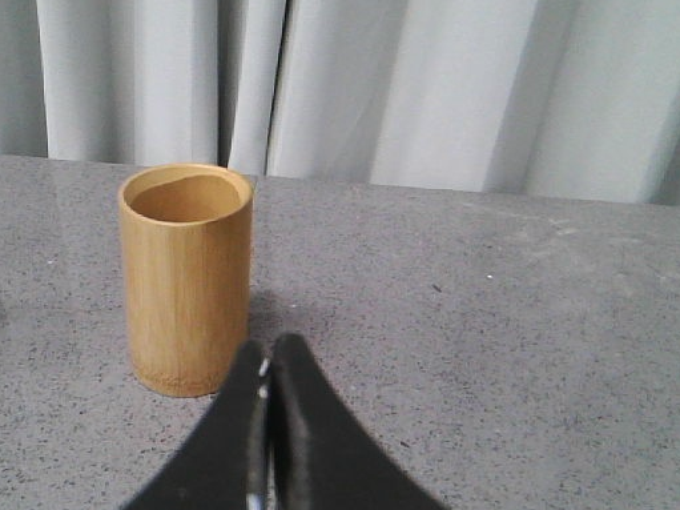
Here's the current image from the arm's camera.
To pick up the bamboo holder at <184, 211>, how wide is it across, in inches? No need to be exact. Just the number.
3

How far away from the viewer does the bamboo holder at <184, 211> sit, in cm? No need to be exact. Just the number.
44

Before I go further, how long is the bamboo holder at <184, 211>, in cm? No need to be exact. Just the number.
15

